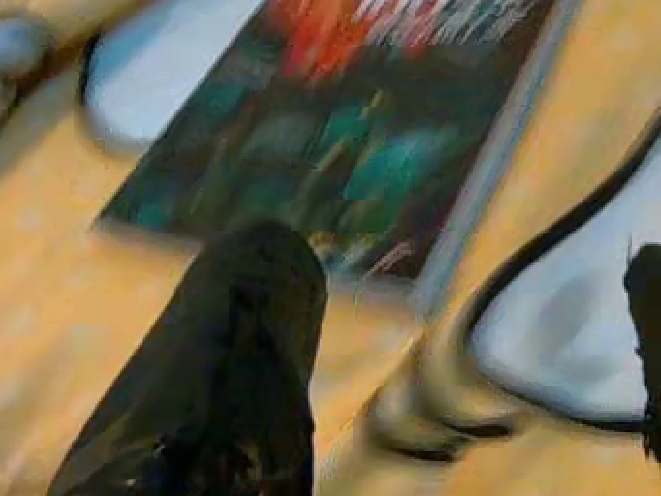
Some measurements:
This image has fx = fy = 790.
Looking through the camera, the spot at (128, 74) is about 353 mm away.
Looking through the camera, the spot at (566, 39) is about 262 mm away.
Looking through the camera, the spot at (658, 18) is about 256 mm away.
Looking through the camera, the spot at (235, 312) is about 79 mm away.
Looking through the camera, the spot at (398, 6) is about 304 mm away.
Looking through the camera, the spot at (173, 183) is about 294 mm away.
